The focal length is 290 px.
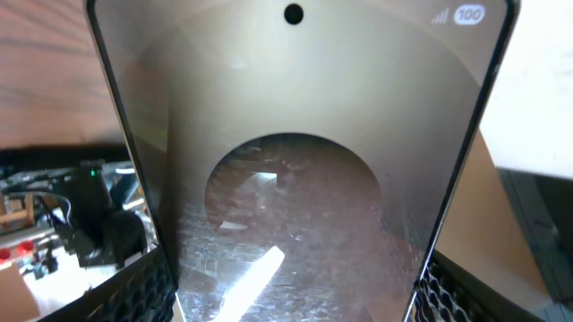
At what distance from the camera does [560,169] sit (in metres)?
0.60

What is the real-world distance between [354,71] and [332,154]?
20mm

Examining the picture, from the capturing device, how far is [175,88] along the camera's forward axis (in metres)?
0.06

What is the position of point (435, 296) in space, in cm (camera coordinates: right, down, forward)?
(4.2, 3.9, 8.2)

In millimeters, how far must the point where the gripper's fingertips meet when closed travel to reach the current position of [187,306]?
37

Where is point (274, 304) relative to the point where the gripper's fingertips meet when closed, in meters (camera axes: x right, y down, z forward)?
(-0.004, 0.014, 0.001)

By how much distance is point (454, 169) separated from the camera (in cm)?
7.0

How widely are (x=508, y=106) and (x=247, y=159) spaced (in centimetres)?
81.2

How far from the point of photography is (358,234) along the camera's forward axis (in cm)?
8.0

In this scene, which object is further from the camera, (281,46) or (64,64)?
(64,64)

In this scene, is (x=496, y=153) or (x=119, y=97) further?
(x=496, y=153)

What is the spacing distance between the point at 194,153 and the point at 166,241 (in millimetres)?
32

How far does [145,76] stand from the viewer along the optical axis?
6.4 cm

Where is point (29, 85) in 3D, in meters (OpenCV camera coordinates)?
(-0.194, -0.057, 0.215)

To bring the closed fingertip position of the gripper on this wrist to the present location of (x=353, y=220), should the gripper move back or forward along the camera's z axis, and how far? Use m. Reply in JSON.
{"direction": "back", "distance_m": 0.017}

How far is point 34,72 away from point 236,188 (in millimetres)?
218

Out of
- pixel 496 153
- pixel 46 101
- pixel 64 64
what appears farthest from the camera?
pixel 496 153

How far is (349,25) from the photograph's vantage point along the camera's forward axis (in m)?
0.06

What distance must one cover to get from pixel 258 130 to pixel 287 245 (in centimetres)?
3.6

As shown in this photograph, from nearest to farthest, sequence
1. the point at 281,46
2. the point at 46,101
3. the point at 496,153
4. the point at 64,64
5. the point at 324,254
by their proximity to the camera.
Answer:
the point at 281,46, the point at 324,254, the point at 64,64, the point at 46,101, the point at 496,153

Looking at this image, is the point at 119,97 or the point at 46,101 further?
the point at 46,101

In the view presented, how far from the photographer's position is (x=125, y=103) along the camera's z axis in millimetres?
67

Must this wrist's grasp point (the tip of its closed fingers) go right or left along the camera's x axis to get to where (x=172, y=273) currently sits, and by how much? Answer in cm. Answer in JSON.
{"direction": "left", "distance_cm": 3.6}

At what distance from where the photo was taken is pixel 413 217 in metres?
0.08

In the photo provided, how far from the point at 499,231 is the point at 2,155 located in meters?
1.07

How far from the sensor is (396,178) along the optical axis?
0.236ft

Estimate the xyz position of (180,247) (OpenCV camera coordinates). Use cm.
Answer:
(-3.2, 2.5, 8.6)
